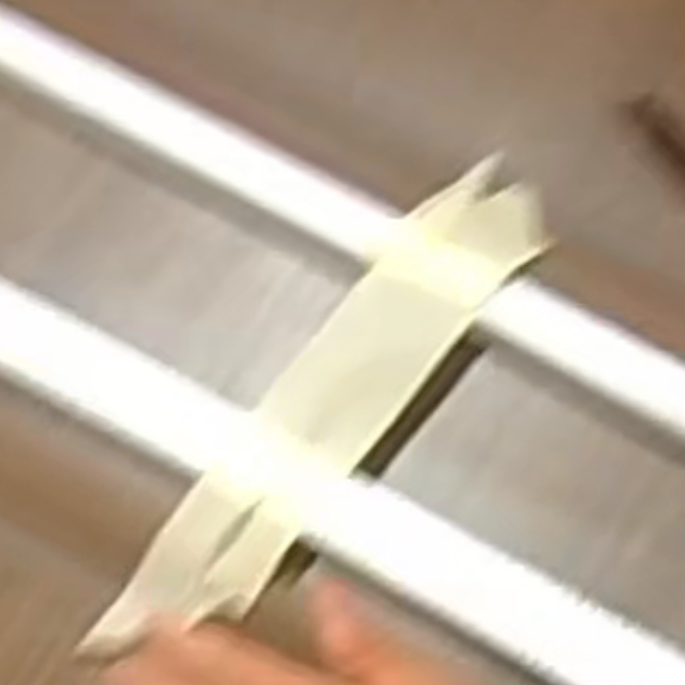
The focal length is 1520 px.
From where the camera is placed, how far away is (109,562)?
0.60 meters

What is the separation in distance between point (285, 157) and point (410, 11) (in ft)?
0.39

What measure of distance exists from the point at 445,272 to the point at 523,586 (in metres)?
0.14

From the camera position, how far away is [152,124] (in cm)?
67.0

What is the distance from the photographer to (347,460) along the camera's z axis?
23.46 inches

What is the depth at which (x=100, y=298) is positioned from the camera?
2.114 ft

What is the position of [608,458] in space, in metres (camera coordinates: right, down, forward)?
(0.107, 0.047, 0.610)

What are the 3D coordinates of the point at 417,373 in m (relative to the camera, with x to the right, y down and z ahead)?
(0.030, 0.013, 0.611)

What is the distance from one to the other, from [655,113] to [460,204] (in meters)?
0.10

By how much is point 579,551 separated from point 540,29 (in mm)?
270

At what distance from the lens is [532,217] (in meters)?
0.65

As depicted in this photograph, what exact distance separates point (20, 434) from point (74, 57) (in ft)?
0.55

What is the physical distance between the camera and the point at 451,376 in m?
0.62

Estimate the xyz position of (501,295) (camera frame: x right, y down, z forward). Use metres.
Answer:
(0.064, -0.019, 0.615)

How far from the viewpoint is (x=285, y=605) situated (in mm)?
583

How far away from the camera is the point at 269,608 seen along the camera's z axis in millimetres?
584

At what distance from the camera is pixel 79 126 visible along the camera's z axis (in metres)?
0.68

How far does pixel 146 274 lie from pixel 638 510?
0.23 metres
